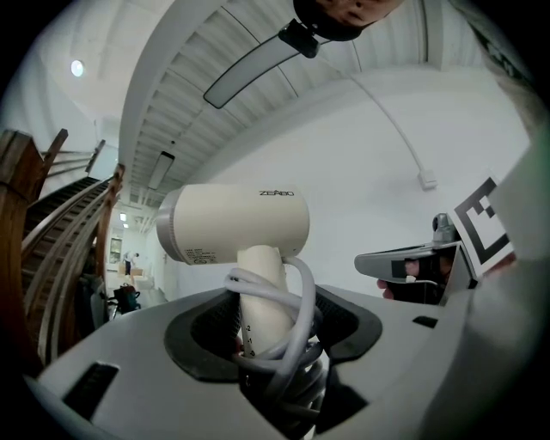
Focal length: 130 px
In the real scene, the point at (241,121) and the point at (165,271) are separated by three hundred twenty-nine centimetres, point to point.
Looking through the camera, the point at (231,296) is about nine centimetres away.
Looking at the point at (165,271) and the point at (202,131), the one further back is the point at (165,271).
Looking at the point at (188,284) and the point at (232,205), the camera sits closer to the point at (232,205).
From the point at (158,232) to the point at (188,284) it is two hundred three centimetres.
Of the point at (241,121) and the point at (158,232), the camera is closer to the point at (158,232).
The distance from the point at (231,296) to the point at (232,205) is seven centimetres.
